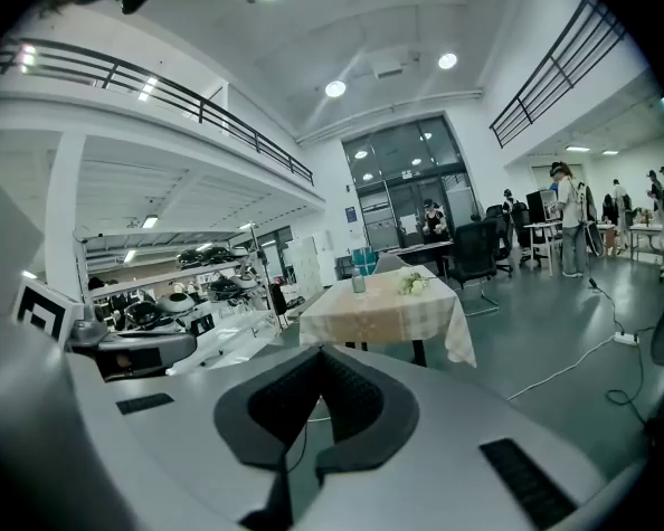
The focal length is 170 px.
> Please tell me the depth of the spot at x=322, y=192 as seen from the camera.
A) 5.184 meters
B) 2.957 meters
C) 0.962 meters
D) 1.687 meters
A
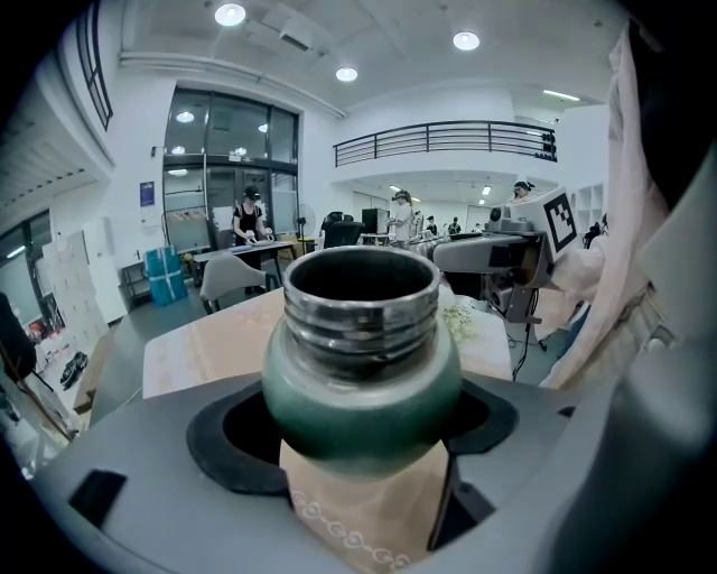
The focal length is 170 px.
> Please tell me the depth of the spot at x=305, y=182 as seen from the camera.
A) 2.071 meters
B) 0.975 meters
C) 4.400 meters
C
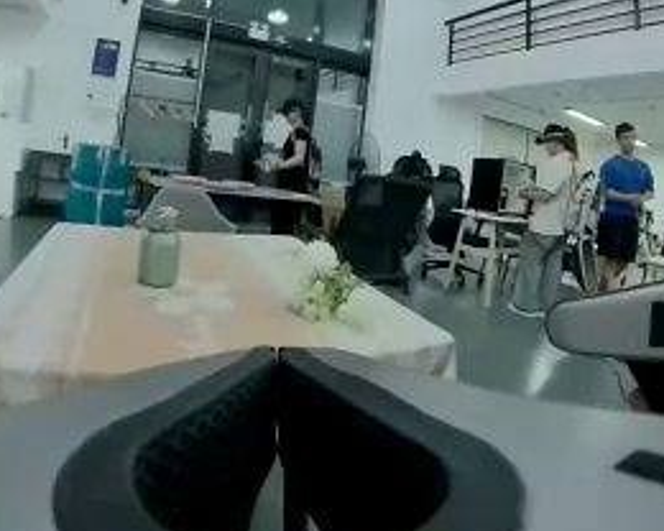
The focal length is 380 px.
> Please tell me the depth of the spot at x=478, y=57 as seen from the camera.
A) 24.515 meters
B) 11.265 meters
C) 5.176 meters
C
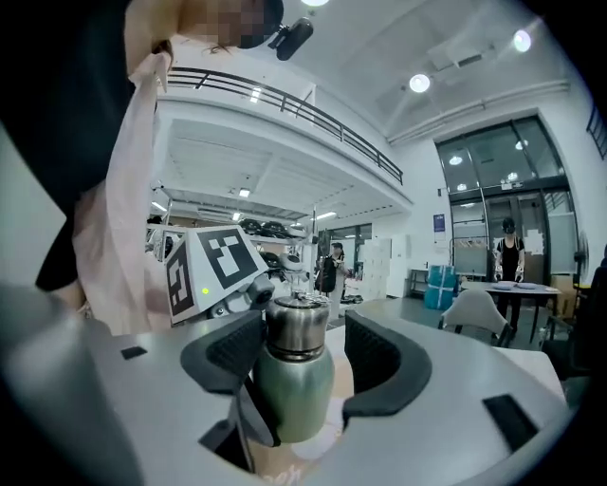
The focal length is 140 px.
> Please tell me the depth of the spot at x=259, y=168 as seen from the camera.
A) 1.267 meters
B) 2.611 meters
B
